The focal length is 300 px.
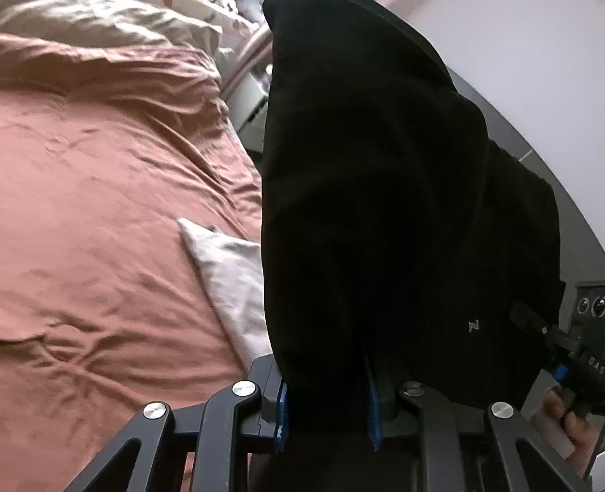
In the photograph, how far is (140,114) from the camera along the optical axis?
0.580 m

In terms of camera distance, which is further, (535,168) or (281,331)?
(535,168)

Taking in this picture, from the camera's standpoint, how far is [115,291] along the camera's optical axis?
0.342 m

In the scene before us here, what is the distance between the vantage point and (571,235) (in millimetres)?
849

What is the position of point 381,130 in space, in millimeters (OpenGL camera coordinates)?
(25, 37, -88)

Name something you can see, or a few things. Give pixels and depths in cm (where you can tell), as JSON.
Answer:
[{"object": "black garment", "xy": [372, 189]}, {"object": "bed", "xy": [72, 189], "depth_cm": 37.8}]

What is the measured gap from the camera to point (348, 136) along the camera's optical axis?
86mm

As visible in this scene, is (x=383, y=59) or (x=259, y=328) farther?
(x=259, y=328)

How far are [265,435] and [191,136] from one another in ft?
2.367

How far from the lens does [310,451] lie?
0.277ft

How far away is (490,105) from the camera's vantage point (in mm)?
1063

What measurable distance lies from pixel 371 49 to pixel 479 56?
1563 mm

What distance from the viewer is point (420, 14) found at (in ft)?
4.066

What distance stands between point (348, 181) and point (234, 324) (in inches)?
14.30

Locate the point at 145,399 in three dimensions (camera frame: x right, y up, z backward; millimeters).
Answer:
(-189, -178, -283)

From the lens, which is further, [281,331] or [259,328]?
[259,328]

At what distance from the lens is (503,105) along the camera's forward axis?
102.5cm

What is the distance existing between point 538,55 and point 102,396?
185.0 cm
